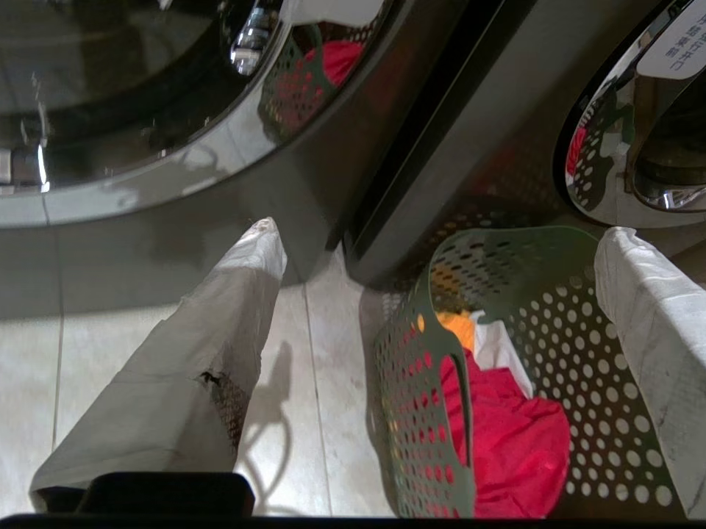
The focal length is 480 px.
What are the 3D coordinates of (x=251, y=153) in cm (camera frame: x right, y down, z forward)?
(-8.4, -9.3, 40.8)

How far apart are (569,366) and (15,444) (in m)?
0.708

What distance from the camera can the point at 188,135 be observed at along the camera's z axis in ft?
1.184

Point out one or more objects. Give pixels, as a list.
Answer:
- basket (589, 353)

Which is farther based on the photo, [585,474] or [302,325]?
[302,325]

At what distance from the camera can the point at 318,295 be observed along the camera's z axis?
30.66 inches

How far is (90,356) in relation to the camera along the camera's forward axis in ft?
2.186

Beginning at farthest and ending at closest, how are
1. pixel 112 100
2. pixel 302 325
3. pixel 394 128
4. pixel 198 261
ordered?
pixel 302 325, pixel 198 261, pixel 394 128, pixel 112 100

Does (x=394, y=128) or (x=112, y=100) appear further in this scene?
(x=394, y=128)

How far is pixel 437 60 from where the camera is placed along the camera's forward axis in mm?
375

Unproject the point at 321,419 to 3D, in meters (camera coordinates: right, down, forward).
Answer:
(-0.045, 0.226, 0.704)

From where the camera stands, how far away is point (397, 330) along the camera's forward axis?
22.97 inches

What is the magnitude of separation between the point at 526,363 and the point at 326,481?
0.342 metres

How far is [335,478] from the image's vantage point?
67.7 centimetres

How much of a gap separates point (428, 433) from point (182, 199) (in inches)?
13.41

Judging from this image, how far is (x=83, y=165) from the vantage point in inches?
14.49

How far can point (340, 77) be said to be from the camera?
1.156 ft

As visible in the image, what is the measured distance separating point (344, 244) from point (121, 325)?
33.5 centimetres
